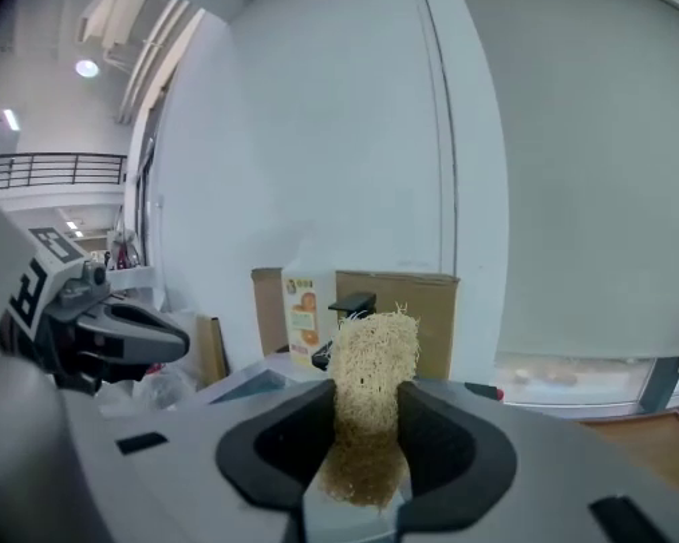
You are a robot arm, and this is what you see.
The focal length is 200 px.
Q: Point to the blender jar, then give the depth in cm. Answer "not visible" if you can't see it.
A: not visible
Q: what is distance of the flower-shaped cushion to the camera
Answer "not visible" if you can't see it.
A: not visible
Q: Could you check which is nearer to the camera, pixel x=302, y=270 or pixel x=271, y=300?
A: Pixel x=302, y=270.
